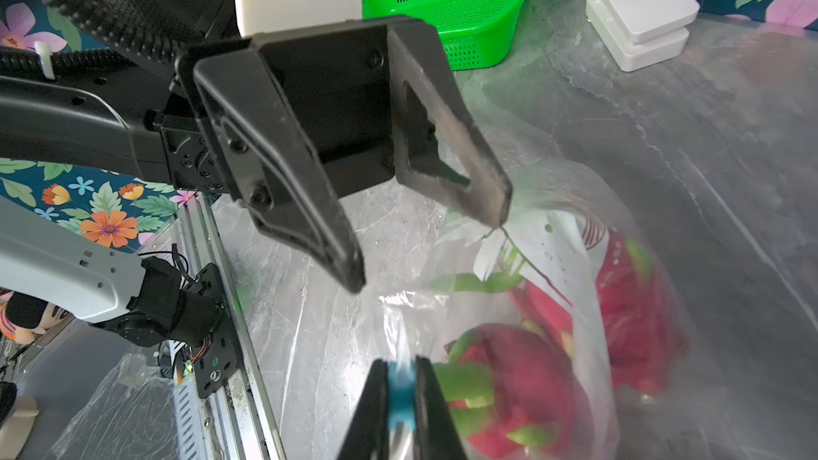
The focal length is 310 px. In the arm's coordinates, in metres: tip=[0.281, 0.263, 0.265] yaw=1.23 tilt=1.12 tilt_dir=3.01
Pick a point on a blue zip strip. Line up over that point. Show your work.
Blue zip strip: at (400, 408)
Going straight down, the gripper lands at: (501, 414)
Offset right in the image ≈ 0.010 m (measured parallel to the ground, though from here the point appears left of the landing spot)
Offset up in the image ≈ -0.009 m
Image right, in the arm's axes = (cos(yaw), sin(yaw)) = (cos(1.23), sin(1.23)) = (0.334, 0.942)
Image up, in the arm's axes = (-sin(yaw), cos(yaw)) = (-0.942, 0.334)
Move = offset right × image right + offset up × image up = 0.010 × (0.334, 0.942) + (-0.009) × (-0.942, 0.334) = (0.012, 0.006) m
Target = tip + move = (0.281, 0.263) + (0.012, 0.006) = (0.293, 0.269) m
Length of the move = √(0.012² + 0.006²) = 0.013 m
Lined up before the move (within 0.02 m)? 0.013 < 0.02, so yes
